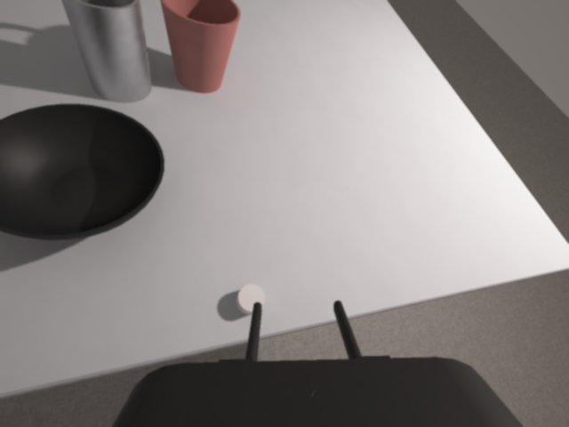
### How far must I translate sideways so my jaws align with the bowl at (75, 171) (centimeters)? Return JSON. Count left as positive.
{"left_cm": 21.1}

### How far must I translate sideways so my jaws align with the mug at (112, 47) (centimeters)? Return JSON. Count left as positive.
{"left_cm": 17.9}

### How far must I translate sideways so my jaws align with the cup at (200, 40) (centimeters)? Return JSON. Use signs: + is left.
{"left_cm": 10.0}

### How far must I translate sideways so my jaws align with the cap at (249, 298) (centimeters)? Return JSON. Positive means left.
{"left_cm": 3.9}

### How far must I translate sideways so my jaws align with pixel (317, 114) (centimeters)? Return JSON. Positive means left.
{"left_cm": -5.1}

### How far must I translate sideways so my jaws align with pixel (414, 210) (centimeters)? Return JSON. Positive means left.
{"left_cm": -18.2}

### need to line up on pixel (288, 322), how much each way
Answer in centimeters. Return JSON. Count left and up as positive.
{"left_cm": 0.3, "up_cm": -6.6}

